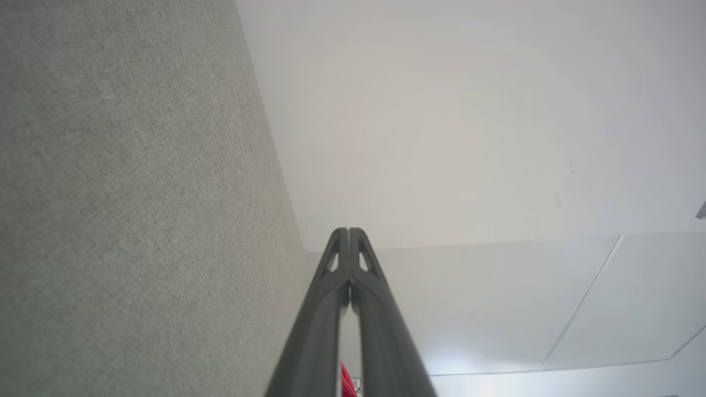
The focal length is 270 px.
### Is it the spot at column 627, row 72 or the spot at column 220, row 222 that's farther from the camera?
the spot at column 627, row 72

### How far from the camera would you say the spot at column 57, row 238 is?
11.3 cm

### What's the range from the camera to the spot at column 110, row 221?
13.6 cm

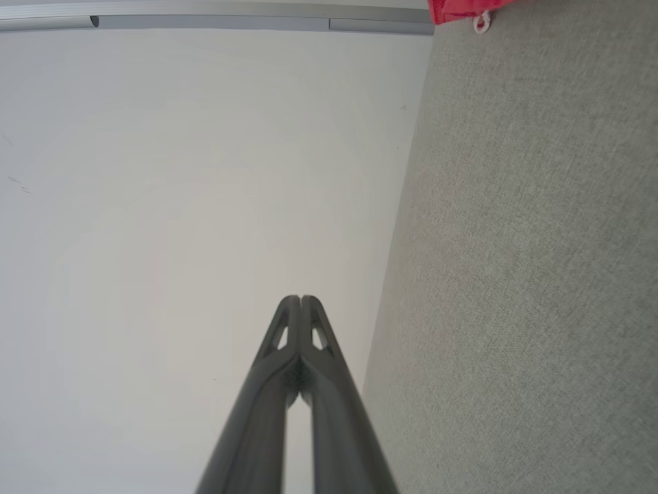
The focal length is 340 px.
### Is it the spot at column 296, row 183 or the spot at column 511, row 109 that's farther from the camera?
the spot at column 296, row 183

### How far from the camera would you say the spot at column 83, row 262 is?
58.7 cm

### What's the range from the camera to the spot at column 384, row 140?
59.1 cm

